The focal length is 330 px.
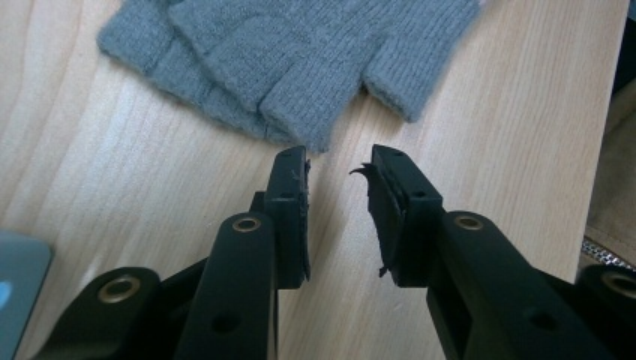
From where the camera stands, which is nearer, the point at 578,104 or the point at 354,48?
the point at 354,48

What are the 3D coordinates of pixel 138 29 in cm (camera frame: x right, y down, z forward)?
(-6.6, -5.6, 12.0)

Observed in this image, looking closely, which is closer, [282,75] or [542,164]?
[282,75]

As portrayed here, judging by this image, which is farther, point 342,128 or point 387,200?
point 342,128

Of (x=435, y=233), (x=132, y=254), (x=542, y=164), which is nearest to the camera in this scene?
(x=435, y=233)

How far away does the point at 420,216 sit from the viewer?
0.254 ft

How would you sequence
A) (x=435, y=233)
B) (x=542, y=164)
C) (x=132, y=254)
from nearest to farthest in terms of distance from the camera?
(x=435, y=233) < (x=132, y=254) < (x=542, y=164)

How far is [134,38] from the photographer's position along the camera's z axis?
0.390 feet

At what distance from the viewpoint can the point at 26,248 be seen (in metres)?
0.098

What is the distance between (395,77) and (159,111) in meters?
0.092

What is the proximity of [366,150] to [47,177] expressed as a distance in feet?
0.386

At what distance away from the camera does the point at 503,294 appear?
54 millimetres

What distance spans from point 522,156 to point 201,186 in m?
0.136

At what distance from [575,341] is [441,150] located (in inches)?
3.89

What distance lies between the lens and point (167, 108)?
0.123 meters

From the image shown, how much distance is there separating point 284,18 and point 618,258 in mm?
211

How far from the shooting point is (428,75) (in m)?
0.132

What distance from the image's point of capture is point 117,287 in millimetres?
60

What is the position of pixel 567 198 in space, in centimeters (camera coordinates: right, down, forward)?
(11.1, 0.9, 14.3)

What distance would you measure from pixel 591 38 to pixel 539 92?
45mm

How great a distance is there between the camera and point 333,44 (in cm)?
12.8

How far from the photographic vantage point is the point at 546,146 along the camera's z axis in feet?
0.477

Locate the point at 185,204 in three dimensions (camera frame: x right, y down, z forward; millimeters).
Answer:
(-48, 9, 119)
